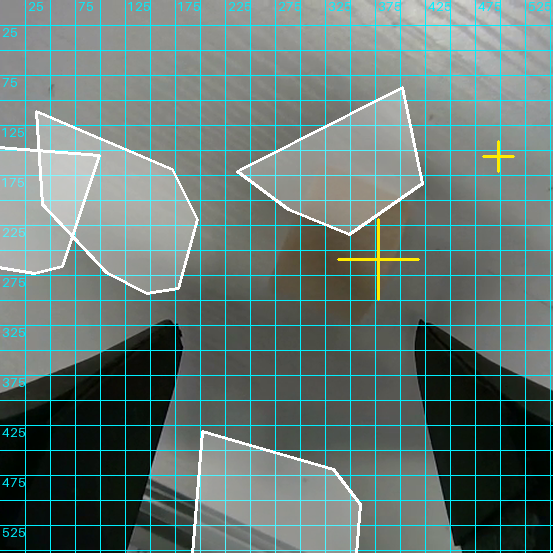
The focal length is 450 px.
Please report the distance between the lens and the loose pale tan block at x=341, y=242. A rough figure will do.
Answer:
Roughly 5 inches
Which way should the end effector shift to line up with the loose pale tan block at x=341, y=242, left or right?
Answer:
Right
